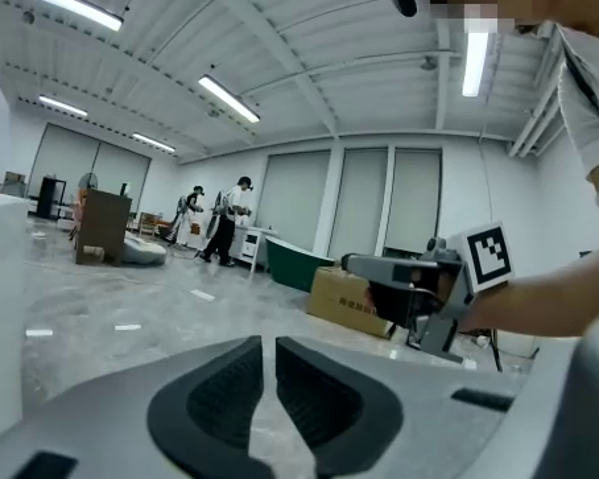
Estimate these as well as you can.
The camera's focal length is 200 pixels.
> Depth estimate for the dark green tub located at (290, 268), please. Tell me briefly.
9.8 feet from the camera.
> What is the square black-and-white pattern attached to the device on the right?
A fiducial marker
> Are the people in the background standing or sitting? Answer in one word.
Standing
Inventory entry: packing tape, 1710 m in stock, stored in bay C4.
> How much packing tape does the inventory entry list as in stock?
The entry lists 1710 m of packing tape in stock.
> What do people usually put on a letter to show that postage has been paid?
A postage stamp
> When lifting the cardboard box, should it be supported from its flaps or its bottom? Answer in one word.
Bottom
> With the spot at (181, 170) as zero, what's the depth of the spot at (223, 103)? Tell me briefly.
-8.8 feet, approximately.
